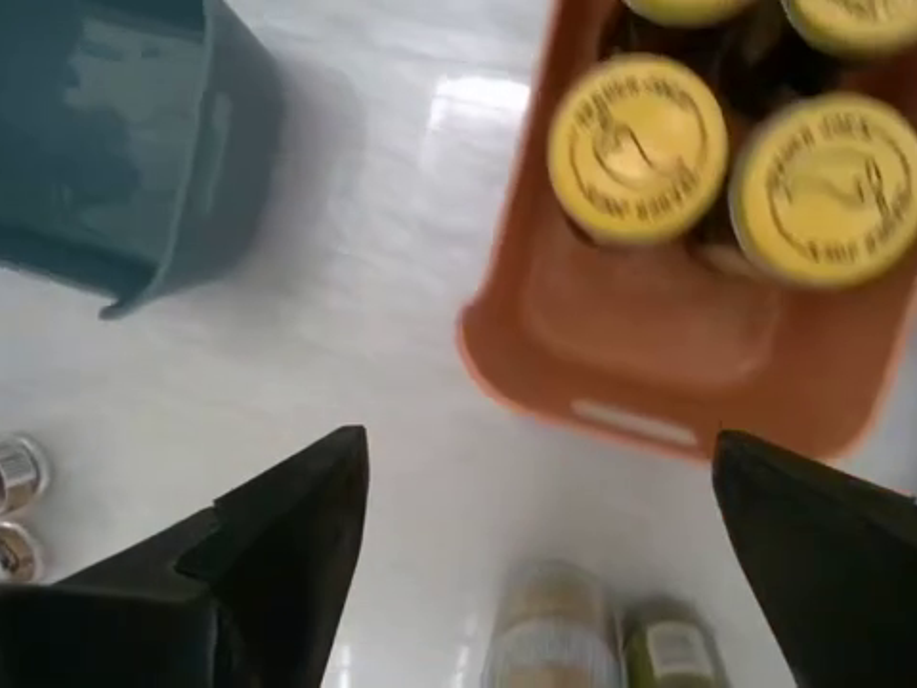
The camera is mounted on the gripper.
which direction in depth does the orange bin at (654, 352) travel to get to the yellow-lidded jar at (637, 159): farther from the camera or closer to it?
=> Closer.
From what you can see, is the yellow-lidded jar too wide to fit between fingers opened to 2 cm?
=> Yes.
Considering only the vertical axis of the image, is the yellow-lidded jar down or up from the orange bin at (654, 352)?
=> Up.
